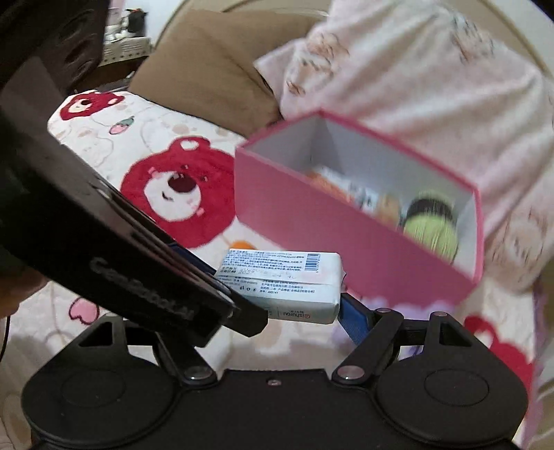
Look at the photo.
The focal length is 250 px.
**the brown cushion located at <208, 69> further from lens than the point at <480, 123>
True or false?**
True

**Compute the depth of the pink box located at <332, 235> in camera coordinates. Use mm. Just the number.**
253

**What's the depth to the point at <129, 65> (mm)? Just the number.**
1002

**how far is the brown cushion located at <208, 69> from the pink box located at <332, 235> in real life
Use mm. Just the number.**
504

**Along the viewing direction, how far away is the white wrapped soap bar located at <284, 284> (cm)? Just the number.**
13.9

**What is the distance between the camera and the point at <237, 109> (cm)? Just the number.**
46.3

